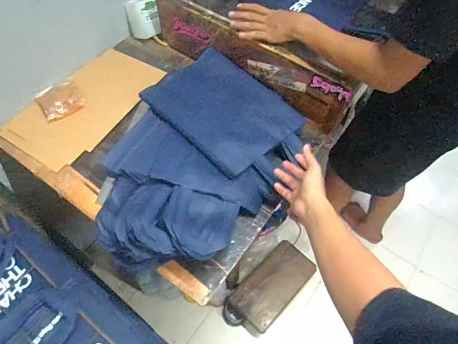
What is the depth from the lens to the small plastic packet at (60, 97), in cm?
89.5
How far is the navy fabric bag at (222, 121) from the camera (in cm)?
83.5
